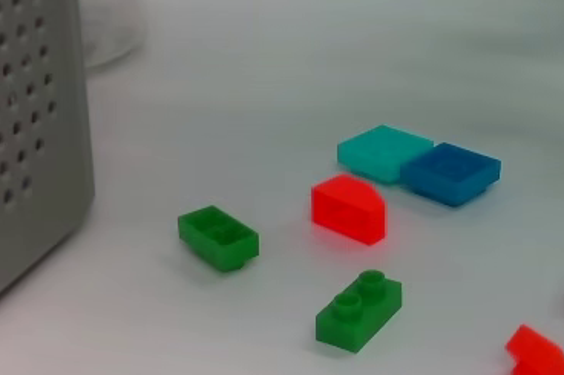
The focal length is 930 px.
What is the true length of the red block at <348, 205>, not its size in pixels? Answer in a sentence.
Answer:
The span of the red block at <348, 205> along its longest direction is 32 mm.
What's the actual width across the red block at <348, 205>? Answer in a sentence.
Answer:
A grasp on the red block at <348, 205> requires a jaw opening of about 22 mm.
Estimate the camera's range to the red block at <348, 205>. Answer in a sentence.
Answer:
The red block at <348, 205> has a depth from the camera of 360 mm.
The red block at <348, 205> is how far from the teal block at <379, 152>? Answer in a sentence.
Answer:
In the real scene, the teal block at <379, 152> and the red block at <348, 205> are separated by 55 mm, point to point.
